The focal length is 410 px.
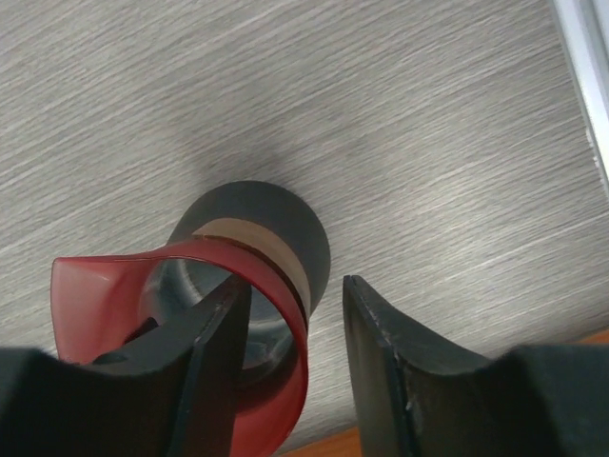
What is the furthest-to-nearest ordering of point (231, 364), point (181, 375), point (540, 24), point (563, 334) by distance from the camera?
point (563, 334) → point (540, 24) → point (231, 364) → point (181, 375)

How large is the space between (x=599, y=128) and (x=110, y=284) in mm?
250

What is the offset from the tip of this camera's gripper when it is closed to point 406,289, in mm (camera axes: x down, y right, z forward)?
(16, 64, 94)

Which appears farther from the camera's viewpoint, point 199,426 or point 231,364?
point 231,364

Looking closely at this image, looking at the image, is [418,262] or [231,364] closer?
[231,364]

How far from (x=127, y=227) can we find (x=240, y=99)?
10.0cm

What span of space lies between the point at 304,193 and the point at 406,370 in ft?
0.581

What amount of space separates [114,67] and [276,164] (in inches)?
4.08

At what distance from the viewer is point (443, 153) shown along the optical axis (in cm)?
22.8

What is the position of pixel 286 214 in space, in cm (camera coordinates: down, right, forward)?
(-0.7, -0.9, 22.1)

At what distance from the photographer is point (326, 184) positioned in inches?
9.20

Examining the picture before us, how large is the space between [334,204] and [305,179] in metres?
0.021

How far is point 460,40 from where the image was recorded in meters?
0.218

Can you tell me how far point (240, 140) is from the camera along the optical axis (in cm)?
23.1

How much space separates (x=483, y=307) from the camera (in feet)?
0.799

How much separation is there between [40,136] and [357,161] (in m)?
0.182

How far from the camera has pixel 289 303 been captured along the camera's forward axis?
4.65 inches

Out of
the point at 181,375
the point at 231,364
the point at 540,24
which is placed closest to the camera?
the point at 181,375

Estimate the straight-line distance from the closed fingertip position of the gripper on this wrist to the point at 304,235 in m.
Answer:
0.074

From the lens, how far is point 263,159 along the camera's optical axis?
0.763 ft

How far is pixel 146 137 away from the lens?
23.3 centimetres

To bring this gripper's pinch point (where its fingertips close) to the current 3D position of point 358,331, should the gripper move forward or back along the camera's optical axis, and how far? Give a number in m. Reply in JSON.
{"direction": "back", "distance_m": 0.043}

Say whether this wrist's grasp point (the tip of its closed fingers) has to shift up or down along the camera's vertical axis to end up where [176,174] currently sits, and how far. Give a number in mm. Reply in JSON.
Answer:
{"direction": "up", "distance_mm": 51}

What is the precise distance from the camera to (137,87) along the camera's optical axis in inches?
8.97

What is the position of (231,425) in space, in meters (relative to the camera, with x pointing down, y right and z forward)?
(0.052, -0.019, 0.107)

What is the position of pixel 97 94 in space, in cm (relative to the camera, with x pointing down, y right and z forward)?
(-7.5, -11.6, 22.9)

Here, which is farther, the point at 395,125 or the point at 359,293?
the point at 395,125
